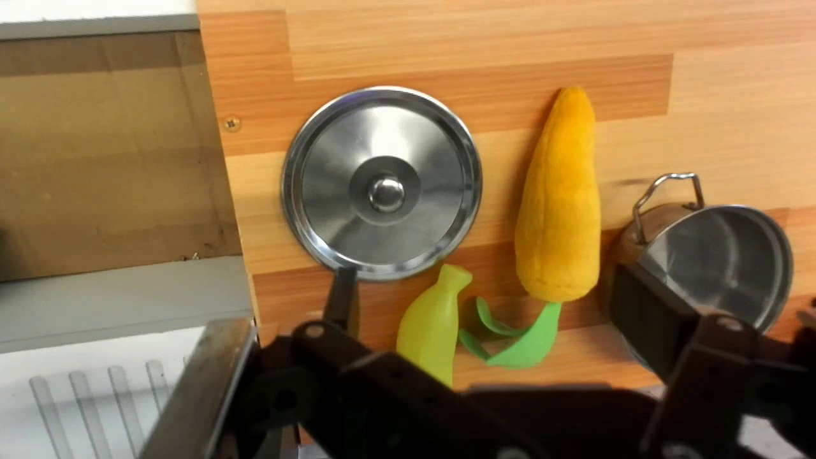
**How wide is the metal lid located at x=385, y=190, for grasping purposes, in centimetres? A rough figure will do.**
10

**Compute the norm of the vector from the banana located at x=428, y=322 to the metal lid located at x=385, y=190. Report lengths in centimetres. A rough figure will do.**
7

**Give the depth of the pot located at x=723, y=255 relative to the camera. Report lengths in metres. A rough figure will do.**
0.24

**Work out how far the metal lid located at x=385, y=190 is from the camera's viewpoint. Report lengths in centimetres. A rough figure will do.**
23

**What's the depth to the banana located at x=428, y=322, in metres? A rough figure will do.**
0.24

